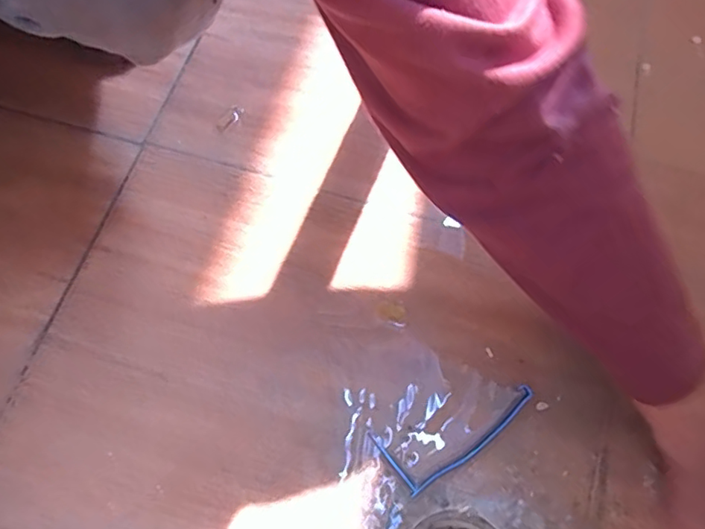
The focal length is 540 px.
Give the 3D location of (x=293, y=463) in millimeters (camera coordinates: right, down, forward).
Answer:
(-39, 130, 356)

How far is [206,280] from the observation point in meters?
0.40

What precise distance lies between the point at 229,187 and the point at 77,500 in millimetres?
240

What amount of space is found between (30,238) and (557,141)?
1.233ft

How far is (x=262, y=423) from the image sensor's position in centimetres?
36.5

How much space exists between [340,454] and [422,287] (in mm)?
134

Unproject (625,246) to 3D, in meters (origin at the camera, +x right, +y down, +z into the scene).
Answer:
(0.140, -0.009, 0.279)

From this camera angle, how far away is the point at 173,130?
45.4 cm

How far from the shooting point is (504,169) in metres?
0.28

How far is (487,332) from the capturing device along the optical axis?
15.72 inches

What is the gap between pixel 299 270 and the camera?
41.0 cm

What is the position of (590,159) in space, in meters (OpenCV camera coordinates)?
(0.115, -0.051, 0.262)

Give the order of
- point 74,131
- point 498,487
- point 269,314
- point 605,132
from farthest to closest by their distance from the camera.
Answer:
point 74,131
point 269,314
point 498,487
point 605,132

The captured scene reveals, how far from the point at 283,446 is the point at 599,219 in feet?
0.78

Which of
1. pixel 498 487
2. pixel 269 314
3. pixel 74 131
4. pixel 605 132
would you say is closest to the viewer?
pixel 605 132

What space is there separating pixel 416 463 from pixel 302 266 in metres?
0.16

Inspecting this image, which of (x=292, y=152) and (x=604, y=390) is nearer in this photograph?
(x=604, y=390)

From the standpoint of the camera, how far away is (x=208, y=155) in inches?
17.54

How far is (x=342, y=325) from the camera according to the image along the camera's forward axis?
1.293ft

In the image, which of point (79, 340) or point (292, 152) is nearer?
point (79, 340)

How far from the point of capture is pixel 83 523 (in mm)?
334

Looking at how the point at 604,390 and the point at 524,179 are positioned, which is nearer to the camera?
the point at 524,179

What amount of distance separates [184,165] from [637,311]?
1.122 ft
